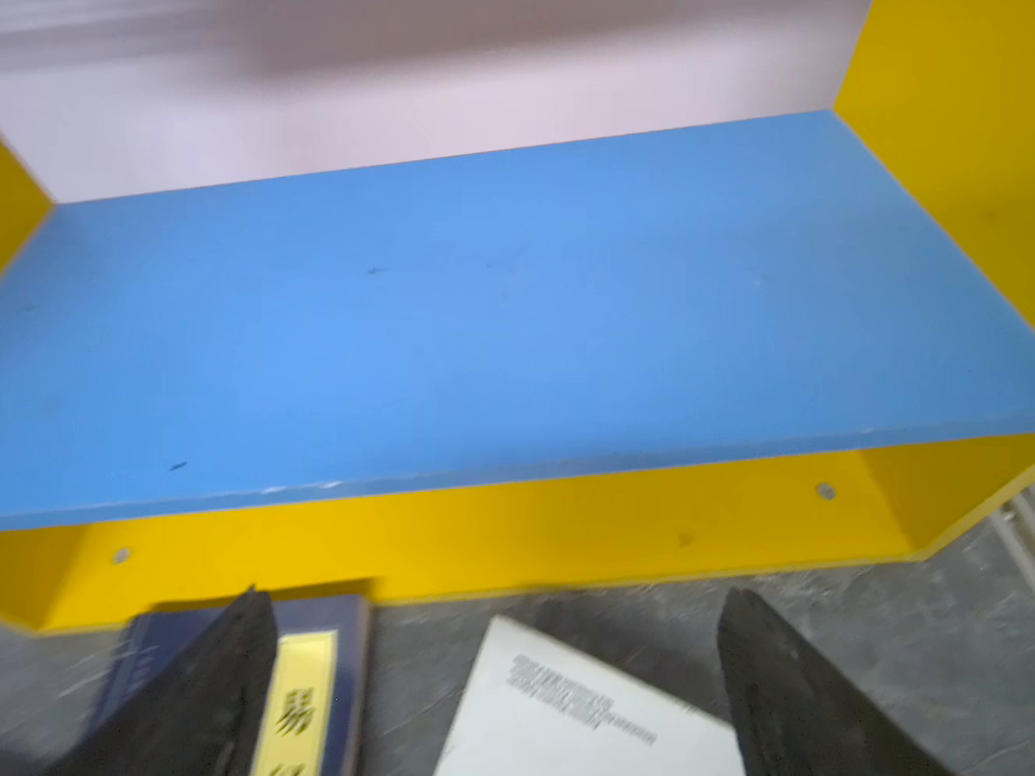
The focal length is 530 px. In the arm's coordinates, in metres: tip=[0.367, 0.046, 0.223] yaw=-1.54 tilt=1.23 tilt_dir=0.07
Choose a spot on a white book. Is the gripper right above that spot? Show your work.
White book: at (567, 734)
Spot straight below the gripper: (536, 753)
Offset right in the image ≈ 0.013 m
Offset up in the image ≈ 0.006 m
Image right, in the arm's axes = (cos(yaw), sin(yaw)) = (cos(-1.54), sin(-1.54)) = (0.031, -1.000)
Image up, in the arm's axes = (-sin(yaw), cos(yaw)) = (1.000, 0.031)
Move = offset right × image right + offset up × image up = 0.013 × (0.031, -1.000) + 0.006 × (1.000, 0.031) = (0.006, -0.013) m
New position = tip + move = (0.367, 0.046) + (0.006, -0.013) = (0.373, 0.033) m
Length of the move = √(0.006² + (-0.013)²) = 0.014 m
Lined up (within 0.02 m)? 0.014 < 0.02, so yes
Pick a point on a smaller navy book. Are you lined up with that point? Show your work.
Smaller navy book: at (312, 714)
Spot straight below the gripper: (536, 753)
Offset right in the image ≈ -0.109 m
Offset up in the image ≈ 0.019 m
Image right, in the arm's axes = (cos(yaw), sin(yaw)) = (cos(-1.54), sin(-1.54)) = (0.031, -1.000)
Image up, in the arm's axes = (-sin(yaw), cos(yaw)) = (1.000, 0.031)
Move = offset right × image right + offset up × image up = -0.109 × (0.031, -1.000) + 0.019 × (1.000, 0.031) = (0.016, 0.110) m
New position = tip + move = (0.367, 0.046) + (0.016, 0.110) = (0.383, 0.156) m
Length of the move = √(0.016² + 0.110²) = 0.111 m
Lined up (within 0.02 m)? 0.111 ≥ 0.02, so no
